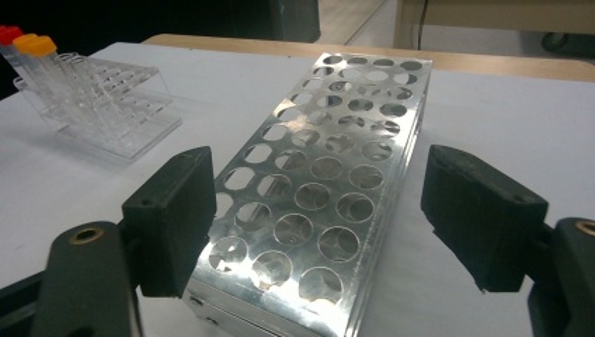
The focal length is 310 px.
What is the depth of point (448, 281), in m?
0.199
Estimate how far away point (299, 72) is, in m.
0.435
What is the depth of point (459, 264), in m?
0.207
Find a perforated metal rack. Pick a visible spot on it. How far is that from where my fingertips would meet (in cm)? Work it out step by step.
Where the fingertips would meet: pixel (321, 186), depth ≈ 11.2 cm
Perforated metal rack: pixel (309, 181), depth ≈ 17.6 cm
Forward = object depth - fingertip depth = 17.6 - 11.2 = 6.4 cm
Right of the fingertips ≈ -0.2 cm
Down from the fingertips ≈ 0.1 cm
Straight-line distance = √(forward² + right² + down²) = √(6.4² + (-0.2)² + 0.1²) = 6.4 cm
